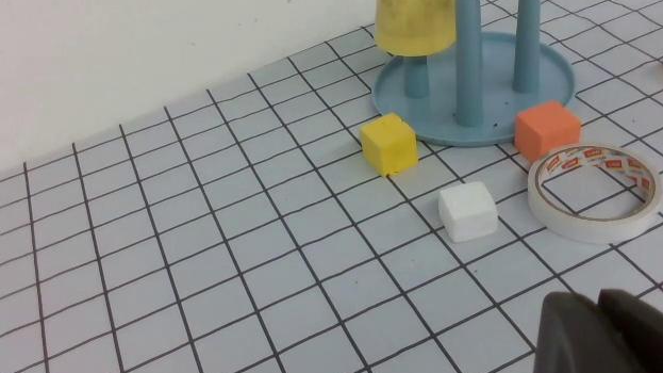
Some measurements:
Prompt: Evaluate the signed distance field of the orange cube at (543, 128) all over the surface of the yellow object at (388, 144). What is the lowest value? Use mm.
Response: 81

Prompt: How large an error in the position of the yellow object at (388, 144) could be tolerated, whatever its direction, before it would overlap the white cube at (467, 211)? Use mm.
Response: 67

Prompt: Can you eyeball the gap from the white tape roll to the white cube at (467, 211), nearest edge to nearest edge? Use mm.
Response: 29

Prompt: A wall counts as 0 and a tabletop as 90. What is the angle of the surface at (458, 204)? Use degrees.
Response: 87

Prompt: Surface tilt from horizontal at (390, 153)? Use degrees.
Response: 87

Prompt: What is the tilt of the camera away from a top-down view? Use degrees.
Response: 50

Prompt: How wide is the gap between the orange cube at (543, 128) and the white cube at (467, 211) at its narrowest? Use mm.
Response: 67

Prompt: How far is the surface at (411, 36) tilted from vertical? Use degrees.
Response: 4

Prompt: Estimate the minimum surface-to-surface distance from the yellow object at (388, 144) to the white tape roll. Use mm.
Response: 93

